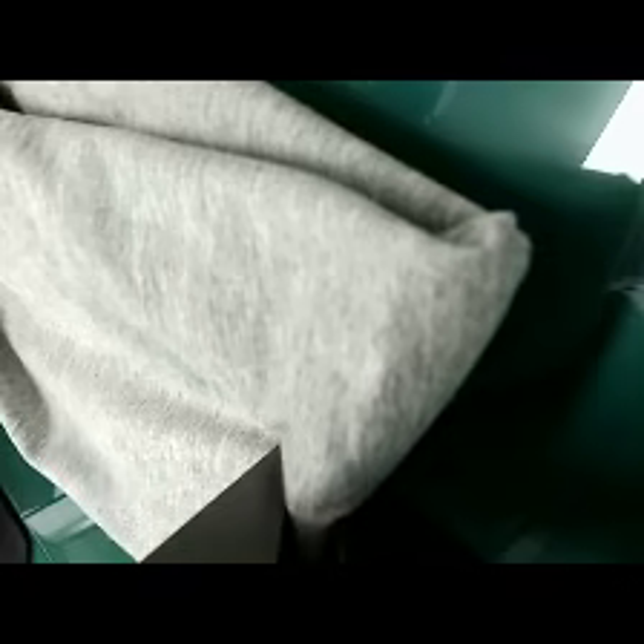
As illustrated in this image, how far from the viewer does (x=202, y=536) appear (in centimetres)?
11.2

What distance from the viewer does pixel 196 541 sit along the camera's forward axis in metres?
0.11
